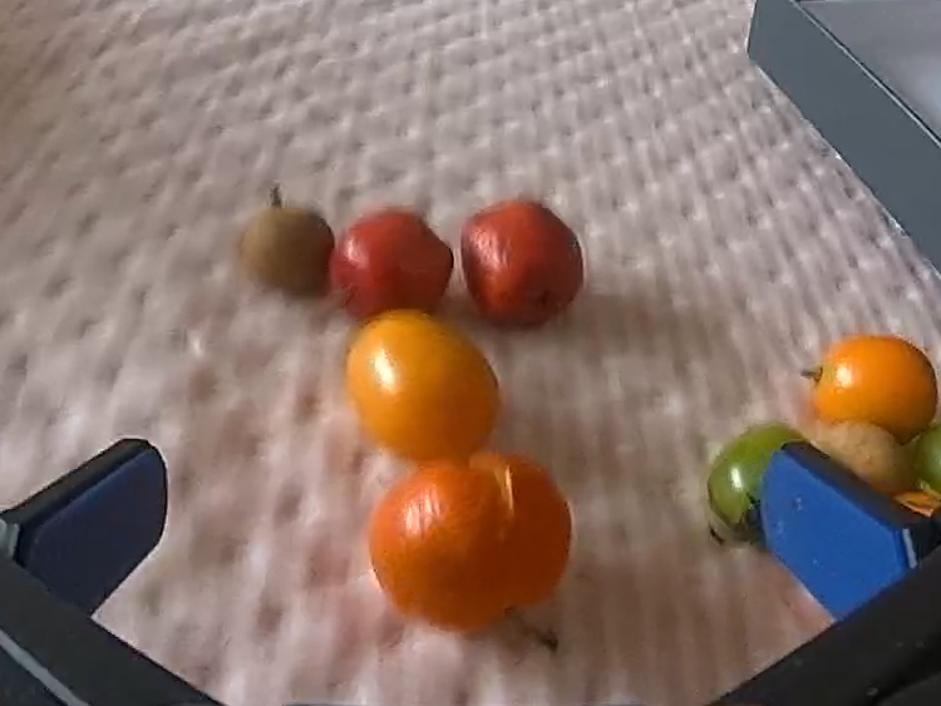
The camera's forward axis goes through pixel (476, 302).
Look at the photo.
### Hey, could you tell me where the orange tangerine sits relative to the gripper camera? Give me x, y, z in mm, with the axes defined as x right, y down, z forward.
(1, 57, 166)

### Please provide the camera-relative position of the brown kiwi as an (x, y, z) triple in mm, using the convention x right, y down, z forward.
(-48, 4, 250)

